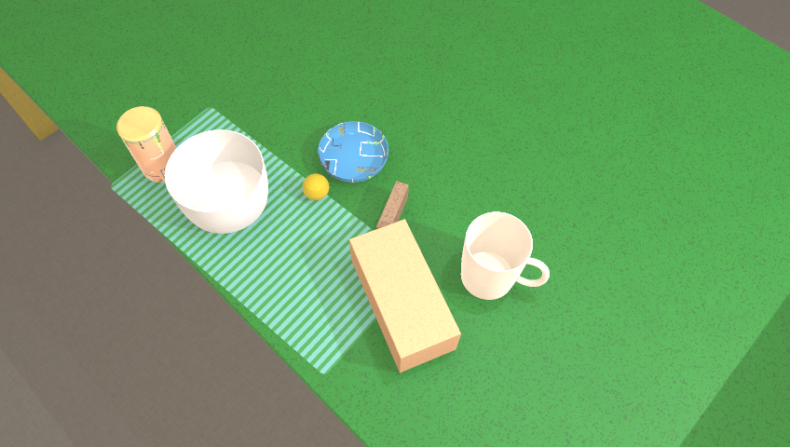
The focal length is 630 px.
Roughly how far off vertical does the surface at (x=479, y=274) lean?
around 1 degree

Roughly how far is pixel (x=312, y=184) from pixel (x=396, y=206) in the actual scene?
around 5 in

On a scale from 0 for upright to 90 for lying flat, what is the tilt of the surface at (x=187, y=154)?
around 2 degrees

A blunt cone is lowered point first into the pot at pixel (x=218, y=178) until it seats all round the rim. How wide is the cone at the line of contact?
around 6 in

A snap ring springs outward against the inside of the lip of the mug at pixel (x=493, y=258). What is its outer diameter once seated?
around 4 in

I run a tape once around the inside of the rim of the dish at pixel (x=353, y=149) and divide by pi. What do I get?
around 5 in

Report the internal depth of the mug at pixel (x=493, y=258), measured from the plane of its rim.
around 4 in

